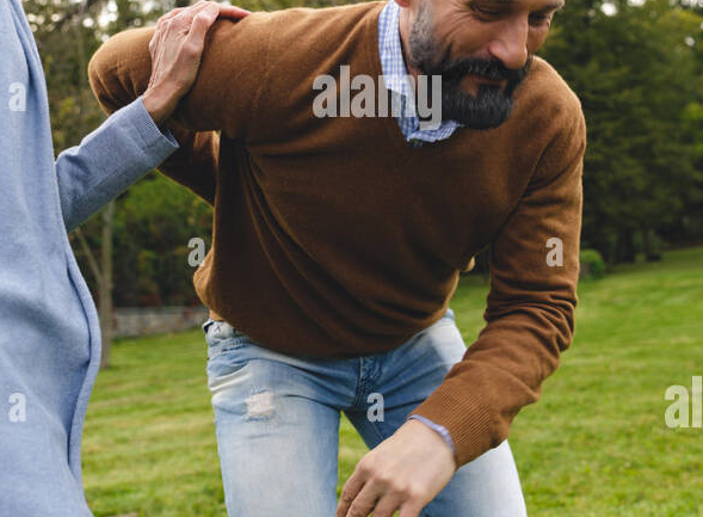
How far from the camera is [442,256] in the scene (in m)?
2.82

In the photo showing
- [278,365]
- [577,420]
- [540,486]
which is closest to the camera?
[278,365]

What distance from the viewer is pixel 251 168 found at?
2849mm

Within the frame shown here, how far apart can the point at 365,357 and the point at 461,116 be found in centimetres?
74

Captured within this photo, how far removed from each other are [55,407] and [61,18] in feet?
52.8

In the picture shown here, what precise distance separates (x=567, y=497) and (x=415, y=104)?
218 inches

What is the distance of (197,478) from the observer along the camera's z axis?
29.2 ft

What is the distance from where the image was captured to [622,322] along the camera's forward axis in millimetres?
19340

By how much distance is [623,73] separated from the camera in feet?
116

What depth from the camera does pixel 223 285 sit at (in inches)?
115

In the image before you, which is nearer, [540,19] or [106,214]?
[540,19]

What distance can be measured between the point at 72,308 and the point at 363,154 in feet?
3.20

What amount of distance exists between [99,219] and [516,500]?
17.5 metres

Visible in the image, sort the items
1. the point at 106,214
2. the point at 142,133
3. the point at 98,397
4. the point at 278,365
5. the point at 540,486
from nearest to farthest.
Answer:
the point at 142,133
the point at 278,365
the point at 540,486
the point at 98,397
the point at 106,214

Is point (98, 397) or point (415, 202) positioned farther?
point (98, 397)

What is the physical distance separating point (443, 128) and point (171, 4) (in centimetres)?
1627

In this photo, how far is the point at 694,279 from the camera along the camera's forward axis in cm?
2773

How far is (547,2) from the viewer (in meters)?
2.46

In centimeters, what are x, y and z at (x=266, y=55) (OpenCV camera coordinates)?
(-21, -50, 266)

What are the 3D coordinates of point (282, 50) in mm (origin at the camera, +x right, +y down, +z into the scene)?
(-172, -515, 2673)

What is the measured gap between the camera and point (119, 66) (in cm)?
277

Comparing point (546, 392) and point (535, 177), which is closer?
point (535, 177)

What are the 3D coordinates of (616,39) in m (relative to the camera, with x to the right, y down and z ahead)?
(8.91, -7.33, 35.92)
